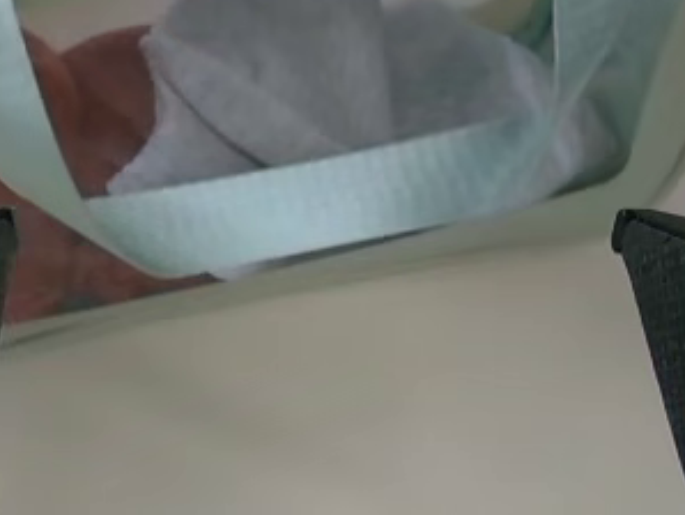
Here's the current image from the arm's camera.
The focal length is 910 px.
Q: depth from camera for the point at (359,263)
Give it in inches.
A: Roughly 11.3 in.
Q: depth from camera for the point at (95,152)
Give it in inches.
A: Roughly 9.2 in.
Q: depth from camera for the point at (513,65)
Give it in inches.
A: Roughly 10.3 in.
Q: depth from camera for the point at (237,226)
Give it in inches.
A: Roughly 9.3 in.
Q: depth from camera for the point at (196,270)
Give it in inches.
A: Roughly 9.4 in.
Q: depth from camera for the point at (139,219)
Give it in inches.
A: Roughly 8.8 in.
